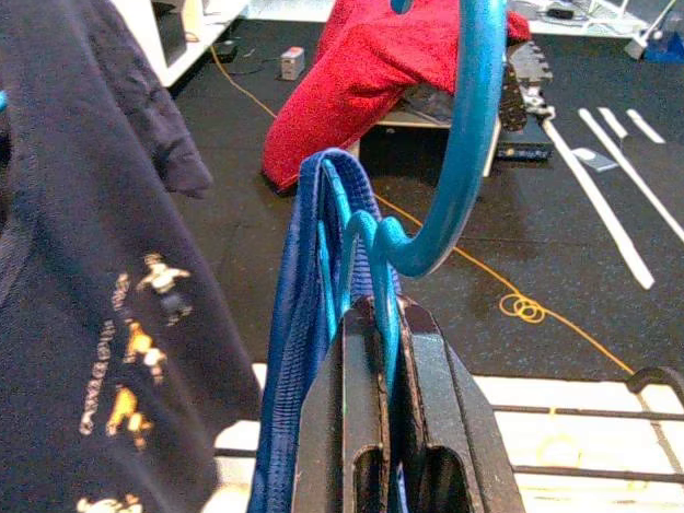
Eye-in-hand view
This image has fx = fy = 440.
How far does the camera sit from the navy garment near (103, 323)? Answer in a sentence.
The navy garment near (103, 323) is at a depth of 34.0 centimetres.
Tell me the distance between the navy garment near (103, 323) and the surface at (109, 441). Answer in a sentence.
Between the navy garment near (103, 323) and the surface at (109, 441), the distance is 10.3 centimetres.
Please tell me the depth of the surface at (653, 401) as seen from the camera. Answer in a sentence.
In camera coordinates, the surface at (653, 401) has a depth of 91.2 centimetres.
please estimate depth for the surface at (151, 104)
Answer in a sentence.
From where the picture was taken, the surface at (151, 104) is about 35.3 centimetres away.
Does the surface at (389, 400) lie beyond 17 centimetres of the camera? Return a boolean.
false
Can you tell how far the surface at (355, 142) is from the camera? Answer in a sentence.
The estimated depth of the surface at (355, 142) from the camera is 130.8 centimetres.
